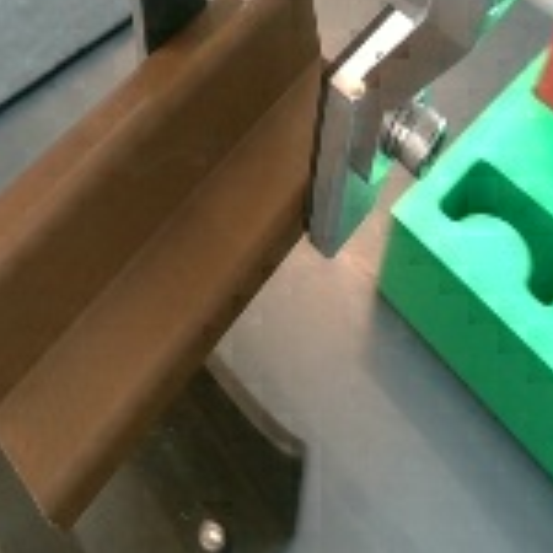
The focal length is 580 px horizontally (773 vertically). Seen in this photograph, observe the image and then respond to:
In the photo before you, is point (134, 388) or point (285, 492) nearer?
point (134, 388)

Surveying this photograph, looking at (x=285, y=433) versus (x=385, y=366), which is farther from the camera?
(x=385, y=366)

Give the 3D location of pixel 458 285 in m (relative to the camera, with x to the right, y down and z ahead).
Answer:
(0.083, 0.003, 0.274)

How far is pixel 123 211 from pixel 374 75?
6.1cm

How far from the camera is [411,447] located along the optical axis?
0.288m

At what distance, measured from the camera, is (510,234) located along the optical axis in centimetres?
28.3

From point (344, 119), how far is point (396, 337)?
206 mm

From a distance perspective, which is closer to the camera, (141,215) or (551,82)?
(141,215)

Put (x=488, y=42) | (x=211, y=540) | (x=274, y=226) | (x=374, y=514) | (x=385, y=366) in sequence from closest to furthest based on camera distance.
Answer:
(x=274, y=226) < (x=211, y=540) < (x=374, y=514) < (x=385, y=366) < (x=488, y=42)

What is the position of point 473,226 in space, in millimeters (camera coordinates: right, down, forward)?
(94, -18, 284)

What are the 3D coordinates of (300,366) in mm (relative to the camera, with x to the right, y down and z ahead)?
(12, 35, 305)

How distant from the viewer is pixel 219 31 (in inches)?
5.90

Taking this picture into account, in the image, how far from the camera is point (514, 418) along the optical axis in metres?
0.286

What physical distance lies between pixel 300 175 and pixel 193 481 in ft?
0.506

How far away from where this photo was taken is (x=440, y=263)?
0.912 ft

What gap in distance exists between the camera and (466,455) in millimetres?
288

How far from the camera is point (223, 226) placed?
0.473ft

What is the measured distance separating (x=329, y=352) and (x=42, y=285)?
206mm

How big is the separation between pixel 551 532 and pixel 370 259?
13.2cm

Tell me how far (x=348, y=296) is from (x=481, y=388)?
0.247ft

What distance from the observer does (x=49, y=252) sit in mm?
121

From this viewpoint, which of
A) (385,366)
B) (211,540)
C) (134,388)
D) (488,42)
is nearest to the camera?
(134,388)

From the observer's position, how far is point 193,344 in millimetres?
133
